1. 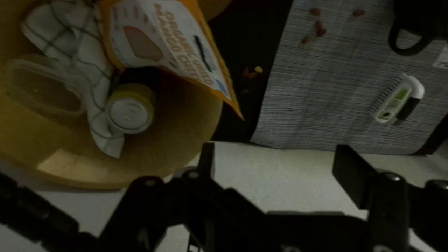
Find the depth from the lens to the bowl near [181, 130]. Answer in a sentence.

Judging by eye, the bowl near [181, 130] is 39.0 cm from the camera.

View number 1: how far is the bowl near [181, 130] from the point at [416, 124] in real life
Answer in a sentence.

The Euclidean distance from the point at [416, 124] to the bowl near [181, 130] measures 55.5 cm.

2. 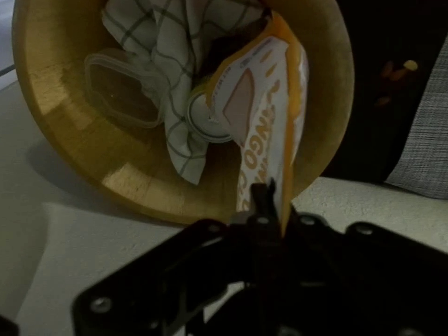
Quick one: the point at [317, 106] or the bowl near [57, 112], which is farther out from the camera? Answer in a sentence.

Between the bowl near [57, 112] and the point at [317, 106], the object deeper in the scene is the bowl near [57, 112].

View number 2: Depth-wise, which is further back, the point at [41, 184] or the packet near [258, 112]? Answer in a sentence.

In terms of distance to the camera, between the point at [41, 184] and the packet near [258, 112] the larger belongs to the point at [41, 184].

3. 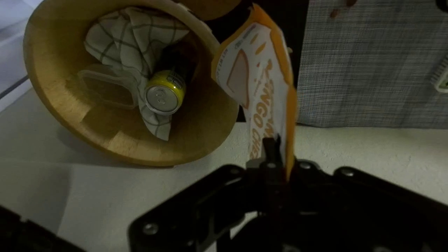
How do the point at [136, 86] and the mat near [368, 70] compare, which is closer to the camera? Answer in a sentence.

Comparing the point at [136, 86] with the mat near [368, 70], the nearer to the camera is the point at [136, 86].

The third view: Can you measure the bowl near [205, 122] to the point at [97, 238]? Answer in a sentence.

The straight-line distance between the bowl near [205, 122] and the point at [97, 238] is 25.3 cm.

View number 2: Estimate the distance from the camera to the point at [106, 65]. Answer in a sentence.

Along the camera's viewing axis, the point at [106, 65] is 32.4 cm out.

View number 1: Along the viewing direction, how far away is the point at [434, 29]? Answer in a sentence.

From the lens, the point at [434, 29] is about 38.6 cm away.

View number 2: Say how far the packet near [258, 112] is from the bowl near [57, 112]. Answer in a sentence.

The segment joining the packet near [258, 112] and the bowl near [57, 112] has a length of 27.8 cm.

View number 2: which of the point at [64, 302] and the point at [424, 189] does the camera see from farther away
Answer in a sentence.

Of the point at [64, 302] and the point at [424, 189], the more remote from the camera is the point at [424, 189].

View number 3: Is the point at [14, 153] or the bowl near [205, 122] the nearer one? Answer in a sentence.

Of the two, the point at [14, 153] and the bowl near [205, 122], the one nearest the camera is the bowl near [205, 122].

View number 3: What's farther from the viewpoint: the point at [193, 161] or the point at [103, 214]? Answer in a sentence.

Of the point at [193, 161] and the point at [103, 214], the one farther from the camera is the point at [193, 161].

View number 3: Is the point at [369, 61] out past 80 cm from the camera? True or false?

False.

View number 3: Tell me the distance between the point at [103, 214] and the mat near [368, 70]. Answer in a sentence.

Measured in 3D, the distance from the point at [103, 214] to the mat near [368, 70] is 54.7 cm.

